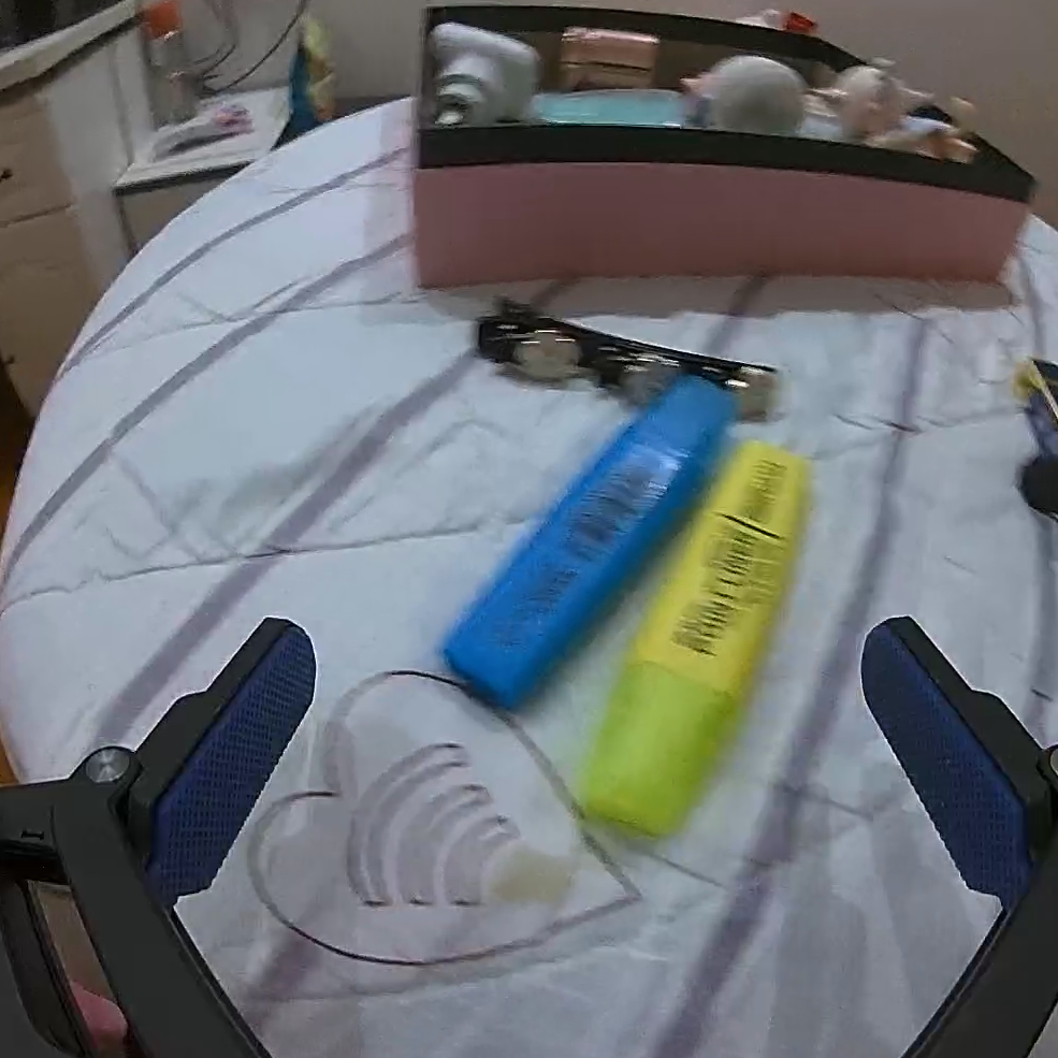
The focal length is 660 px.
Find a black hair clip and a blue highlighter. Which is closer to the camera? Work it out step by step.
Black hair clip: pixel (621, 360), depth ≈ 18.9 cm
Blue highlighter: pixel (589, 542), depth ≈ 14.2 cm
Depths: 14.2 < 18.9
Closer: blue highlighter
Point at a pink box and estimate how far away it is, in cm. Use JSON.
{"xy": [707, 226], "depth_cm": 23.2}
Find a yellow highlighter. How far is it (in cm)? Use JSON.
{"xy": [701, 639], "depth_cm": 12.7}
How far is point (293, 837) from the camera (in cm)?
9.8
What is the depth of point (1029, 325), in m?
0.252
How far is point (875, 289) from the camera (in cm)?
25.4
